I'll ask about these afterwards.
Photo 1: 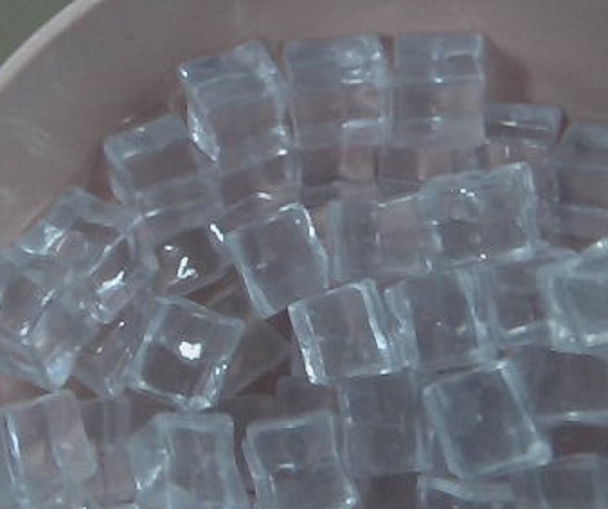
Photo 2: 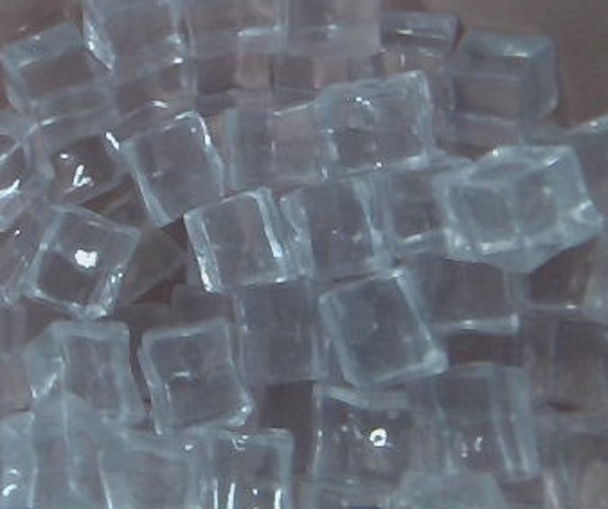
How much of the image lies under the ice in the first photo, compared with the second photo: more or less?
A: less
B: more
A
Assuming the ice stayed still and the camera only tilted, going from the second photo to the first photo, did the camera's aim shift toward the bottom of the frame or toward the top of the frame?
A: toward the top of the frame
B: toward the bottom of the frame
A
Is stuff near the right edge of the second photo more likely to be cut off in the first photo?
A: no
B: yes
B
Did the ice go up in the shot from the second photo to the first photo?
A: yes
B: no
B
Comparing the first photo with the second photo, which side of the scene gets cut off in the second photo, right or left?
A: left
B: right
A
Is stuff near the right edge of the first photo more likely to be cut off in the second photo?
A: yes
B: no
B
